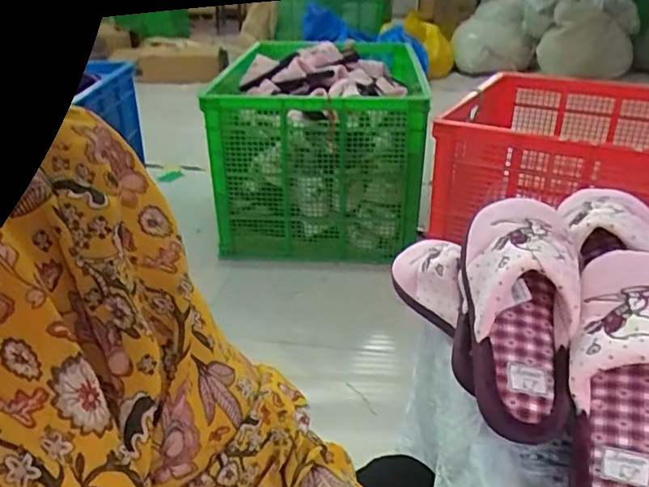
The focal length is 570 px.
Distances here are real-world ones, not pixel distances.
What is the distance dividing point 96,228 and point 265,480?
6.30 inches

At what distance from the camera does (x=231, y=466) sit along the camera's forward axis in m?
0.28

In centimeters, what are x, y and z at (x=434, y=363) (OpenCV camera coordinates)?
(12.5, 13.6, 64.6)

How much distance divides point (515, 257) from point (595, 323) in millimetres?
87

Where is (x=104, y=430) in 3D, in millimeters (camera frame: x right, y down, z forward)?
(-83, 71, 216)

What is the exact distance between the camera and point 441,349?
24.97 inches

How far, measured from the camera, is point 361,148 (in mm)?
1564

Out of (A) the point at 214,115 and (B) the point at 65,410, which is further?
(A) the point at 214,115

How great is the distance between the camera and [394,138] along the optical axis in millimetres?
1541

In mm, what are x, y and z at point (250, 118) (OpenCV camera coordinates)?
(-204, -345, 1574)

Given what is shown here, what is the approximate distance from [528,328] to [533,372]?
0.130ft

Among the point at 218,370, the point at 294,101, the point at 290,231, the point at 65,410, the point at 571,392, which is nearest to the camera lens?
the point at 65,410

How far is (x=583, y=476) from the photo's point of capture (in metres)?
0.43

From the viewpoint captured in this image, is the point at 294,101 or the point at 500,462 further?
the point at 294,101

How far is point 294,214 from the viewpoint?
1678 mm

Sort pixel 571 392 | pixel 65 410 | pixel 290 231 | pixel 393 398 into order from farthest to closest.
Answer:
pixel 290 231 → pixel 393 398 → pixel 571 392 → pixel 65 410

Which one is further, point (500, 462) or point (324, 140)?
point (324, 140)

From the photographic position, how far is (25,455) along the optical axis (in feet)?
0.62

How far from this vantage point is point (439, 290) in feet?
2.05

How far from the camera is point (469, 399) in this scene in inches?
20.70

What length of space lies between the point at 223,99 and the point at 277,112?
5.84 inches

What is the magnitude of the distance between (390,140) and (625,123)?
0.86 metres

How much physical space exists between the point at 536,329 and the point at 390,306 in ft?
3.54
